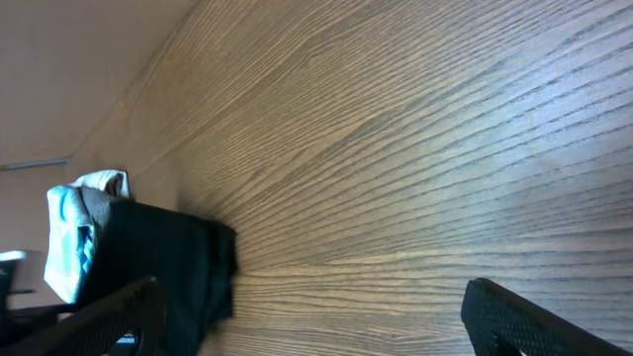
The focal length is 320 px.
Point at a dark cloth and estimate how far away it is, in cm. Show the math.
Pixel: (172, 246)
Endpoints: (96, 252), (231, 302)
Span in pixels = √((231 − 96)² + (302 − 252)²) = 144 px
Real span ≈ 18.4 cm
Depth = focal length × real span / span in pixels = 320 × 18.4 / 144 = 40.9 cm
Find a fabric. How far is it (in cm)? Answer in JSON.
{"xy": [80, 199], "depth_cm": 62.0}
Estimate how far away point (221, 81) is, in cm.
42.1
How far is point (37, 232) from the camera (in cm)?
85.2
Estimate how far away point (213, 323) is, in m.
0.483
